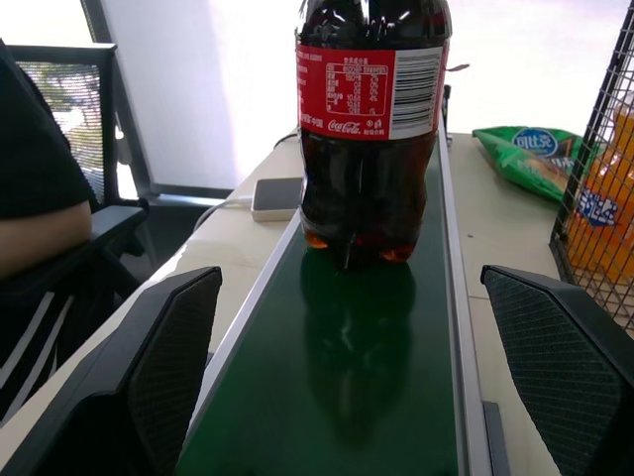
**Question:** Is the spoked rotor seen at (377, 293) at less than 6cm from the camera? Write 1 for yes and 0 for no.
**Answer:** I'd need a view that shows the spoked rotor, and this one doesn't.

